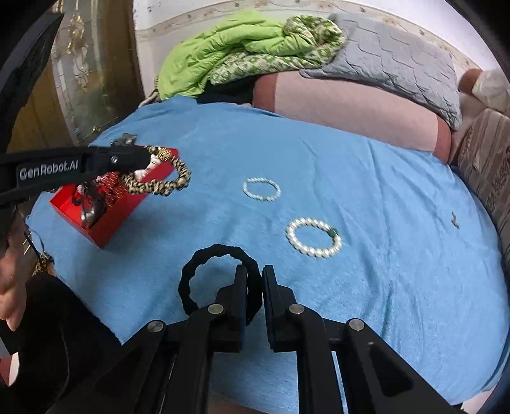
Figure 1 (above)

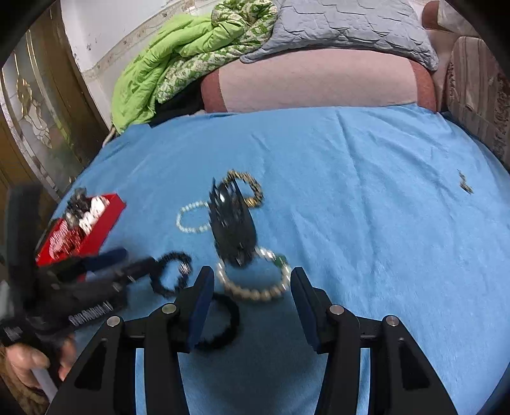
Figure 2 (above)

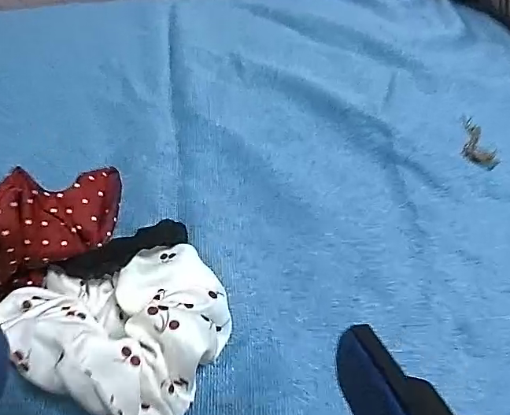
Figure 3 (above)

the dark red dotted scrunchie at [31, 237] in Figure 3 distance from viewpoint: 6.7 inches
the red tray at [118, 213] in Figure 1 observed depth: 9.8 inches
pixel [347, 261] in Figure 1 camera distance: 8.5 inches
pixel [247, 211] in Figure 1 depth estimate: 11.0 inches
